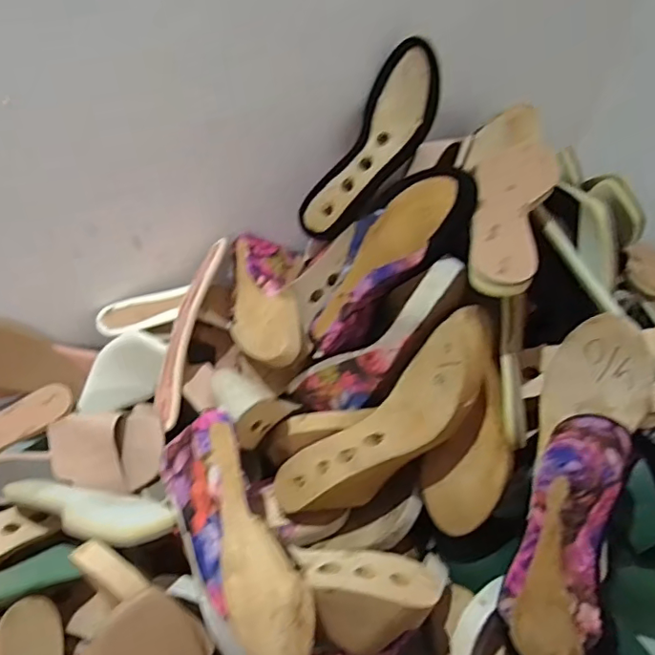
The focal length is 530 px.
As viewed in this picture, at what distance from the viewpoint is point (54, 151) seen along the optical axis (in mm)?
526

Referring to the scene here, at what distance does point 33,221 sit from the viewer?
1.819 feet

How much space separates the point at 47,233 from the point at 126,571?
375 mm

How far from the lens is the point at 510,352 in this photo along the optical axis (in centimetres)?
54.2

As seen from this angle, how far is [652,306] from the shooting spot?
0.71 metres

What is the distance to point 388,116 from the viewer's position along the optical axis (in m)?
0.69

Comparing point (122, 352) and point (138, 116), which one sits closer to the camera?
point (138, 116)

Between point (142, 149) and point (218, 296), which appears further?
point (218, 296)

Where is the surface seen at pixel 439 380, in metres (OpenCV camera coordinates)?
(0.102, 0.053, 0.515)

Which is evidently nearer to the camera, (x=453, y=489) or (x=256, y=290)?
(x=453, y=489)

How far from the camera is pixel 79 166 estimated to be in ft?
1.77

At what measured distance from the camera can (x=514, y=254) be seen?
50.8 cm

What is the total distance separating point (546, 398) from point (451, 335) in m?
0.12

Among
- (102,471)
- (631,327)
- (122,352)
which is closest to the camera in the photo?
(631,327)

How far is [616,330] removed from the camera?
19.90 inches

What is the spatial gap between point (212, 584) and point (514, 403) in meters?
0.32

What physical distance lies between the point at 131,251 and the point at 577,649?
60.2 centimetres

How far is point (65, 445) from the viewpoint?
1.831 feet

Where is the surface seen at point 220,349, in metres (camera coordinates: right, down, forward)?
(-0.137, 0.031, 0.660)

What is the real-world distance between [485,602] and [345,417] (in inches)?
8.33

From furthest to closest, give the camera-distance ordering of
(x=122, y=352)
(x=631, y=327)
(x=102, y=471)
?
(x=122, y=352)
(x=102, y=471)
(x=631, y=327)

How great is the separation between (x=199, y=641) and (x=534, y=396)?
15.26 inches

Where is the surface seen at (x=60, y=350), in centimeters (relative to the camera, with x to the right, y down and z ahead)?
(-33.3, 3.0, 63.2)
